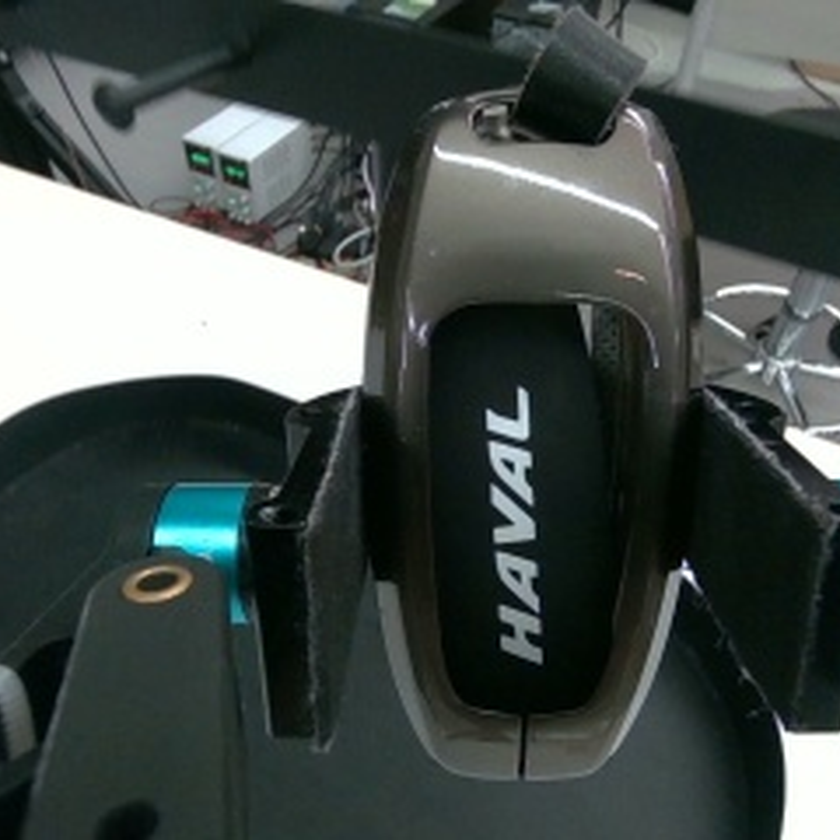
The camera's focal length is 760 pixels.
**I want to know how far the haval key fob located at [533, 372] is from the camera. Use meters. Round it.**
0.08 meters

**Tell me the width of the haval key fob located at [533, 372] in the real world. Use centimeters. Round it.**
3 centimeters

